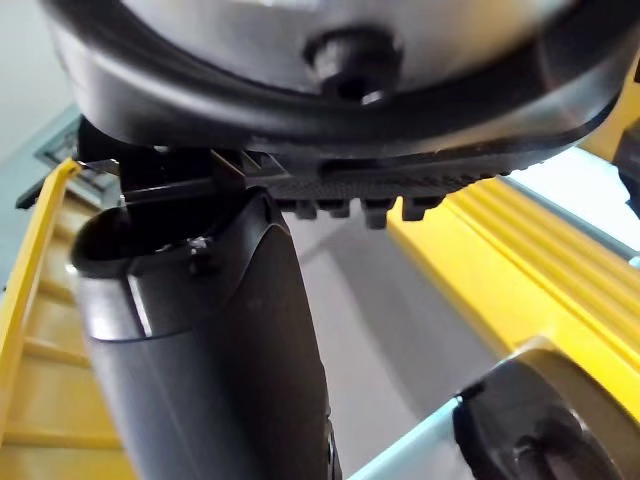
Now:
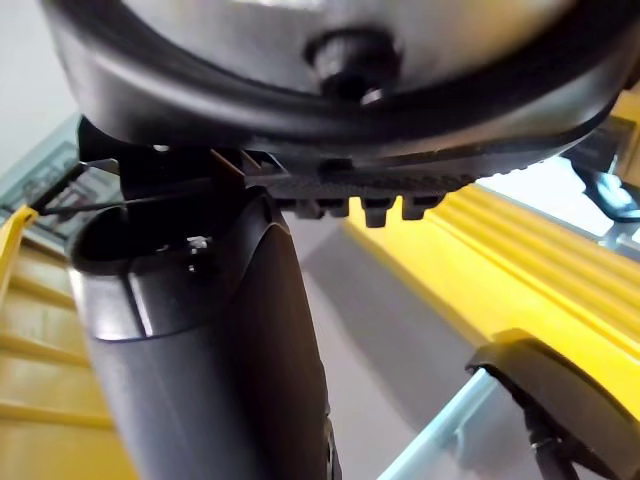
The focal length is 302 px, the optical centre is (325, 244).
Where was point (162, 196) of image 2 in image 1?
on the gripper
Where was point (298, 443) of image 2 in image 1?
on the gripper
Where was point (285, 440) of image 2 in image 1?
on the gripper
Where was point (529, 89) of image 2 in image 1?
on the gripper
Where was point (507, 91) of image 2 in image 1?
on the gripper
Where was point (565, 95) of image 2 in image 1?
on the gripper
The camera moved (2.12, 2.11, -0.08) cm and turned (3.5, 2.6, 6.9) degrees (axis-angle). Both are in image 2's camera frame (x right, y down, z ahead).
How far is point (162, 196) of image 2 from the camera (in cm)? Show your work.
Same point in image 1: it moves with the camera, so can't triangulate
Estimated depth: about 6.5 cm
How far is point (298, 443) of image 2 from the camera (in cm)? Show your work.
Same point in image 1: it moves with the camera, so can't triangulate
Estimated depth: about 7.5 cm
